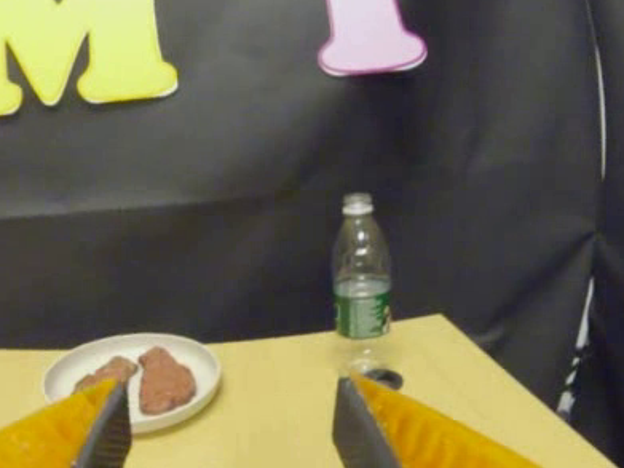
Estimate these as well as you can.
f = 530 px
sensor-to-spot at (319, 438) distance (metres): 0.442
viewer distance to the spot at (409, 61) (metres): 0.696
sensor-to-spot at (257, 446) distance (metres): 0.429
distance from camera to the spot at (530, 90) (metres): 0.758
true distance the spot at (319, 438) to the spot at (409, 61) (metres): 0.574
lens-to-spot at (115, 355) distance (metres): 0.576
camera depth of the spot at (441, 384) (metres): 0.520
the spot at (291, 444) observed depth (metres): 0.433
